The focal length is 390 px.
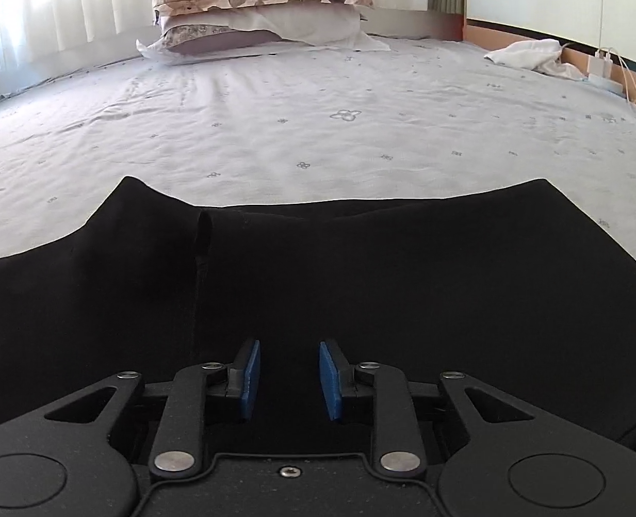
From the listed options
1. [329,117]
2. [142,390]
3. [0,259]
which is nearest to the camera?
[142,390]

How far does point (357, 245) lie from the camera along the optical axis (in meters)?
0.23

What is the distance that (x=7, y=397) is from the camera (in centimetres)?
12.8

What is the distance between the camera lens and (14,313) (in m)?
0.17

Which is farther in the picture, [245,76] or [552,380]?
[245,76]

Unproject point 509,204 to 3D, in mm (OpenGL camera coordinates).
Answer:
(145, 40, -263)

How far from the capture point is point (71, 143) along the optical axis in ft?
1.54

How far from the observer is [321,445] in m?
0.13

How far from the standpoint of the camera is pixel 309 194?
0.31m

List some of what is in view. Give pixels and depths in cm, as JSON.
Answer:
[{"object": "white cloth", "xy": [529, 53], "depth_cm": 96.1}, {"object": "grey flowered bed sheet", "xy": [342, 127], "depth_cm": 45.2}]

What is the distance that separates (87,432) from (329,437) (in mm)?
97

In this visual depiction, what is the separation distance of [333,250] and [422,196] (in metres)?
0.13

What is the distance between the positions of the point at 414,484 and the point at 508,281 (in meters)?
0.19

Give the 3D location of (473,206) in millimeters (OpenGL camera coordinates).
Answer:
(112, 37, -261)

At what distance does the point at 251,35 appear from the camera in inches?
41.48

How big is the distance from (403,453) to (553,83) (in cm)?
107.5

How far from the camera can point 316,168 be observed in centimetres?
35.4

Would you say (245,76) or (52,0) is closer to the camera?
(245,76)
